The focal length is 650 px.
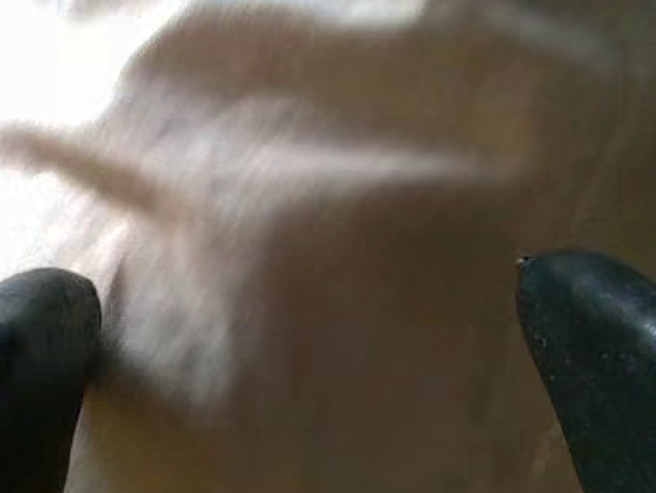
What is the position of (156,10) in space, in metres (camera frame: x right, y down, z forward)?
(-0.031, -0.042, 0.119)

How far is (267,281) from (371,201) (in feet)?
0.07

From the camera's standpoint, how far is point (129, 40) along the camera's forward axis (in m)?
0.12

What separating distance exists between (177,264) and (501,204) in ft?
0.18

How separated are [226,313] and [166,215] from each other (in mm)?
20

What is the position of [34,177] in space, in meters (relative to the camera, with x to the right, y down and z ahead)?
(-0.055, -0.013, 0.120)

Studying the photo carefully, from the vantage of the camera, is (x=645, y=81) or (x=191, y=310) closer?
(x=191, y=310)

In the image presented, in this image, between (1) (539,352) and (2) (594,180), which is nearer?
(1) (539,352)

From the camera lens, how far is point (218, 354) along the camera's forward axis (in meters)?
0.10

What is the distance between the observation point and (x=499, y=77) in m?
0.12

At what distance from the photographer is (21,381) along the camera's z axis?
0.07m

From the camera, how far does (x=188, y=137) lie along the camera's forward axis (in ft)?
0.36

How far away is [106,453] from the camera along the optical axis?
3.87 inches

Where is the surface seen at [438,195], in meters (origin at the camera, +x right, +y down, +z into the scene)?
(0.018, -0.008, 0.109)

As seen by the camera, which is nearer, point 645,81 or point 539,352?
point 539,352

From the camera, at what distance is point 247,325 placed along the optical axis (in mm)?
99

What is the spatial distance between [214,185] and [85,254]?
1.02 inches

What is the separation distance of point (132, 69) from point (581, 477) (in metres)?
0.10

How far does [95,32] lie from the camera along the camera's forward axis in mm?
126

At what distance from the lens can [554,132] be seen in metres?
0.12
